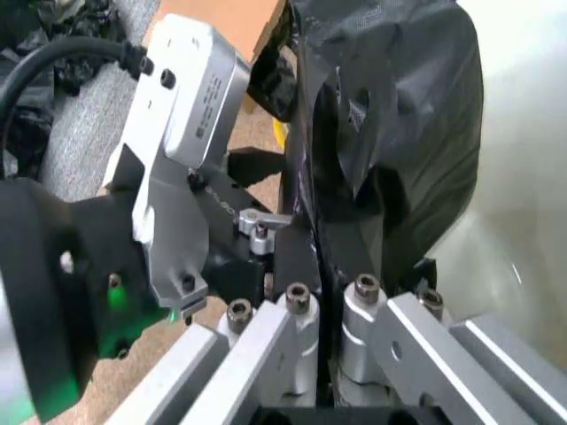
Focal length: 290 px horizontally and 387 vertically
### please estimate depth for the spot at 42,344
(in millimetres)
95 mm

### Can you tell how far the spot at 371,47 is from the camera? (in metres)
0.11 m

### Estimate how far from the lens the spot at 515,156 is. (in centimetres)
26 cm

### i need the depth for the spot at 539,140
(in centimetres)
24 cm

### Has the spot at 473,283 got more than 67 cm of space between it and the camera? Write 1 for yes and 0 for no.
0

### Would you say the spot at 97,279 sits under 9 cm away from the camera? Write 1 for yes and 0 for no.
0

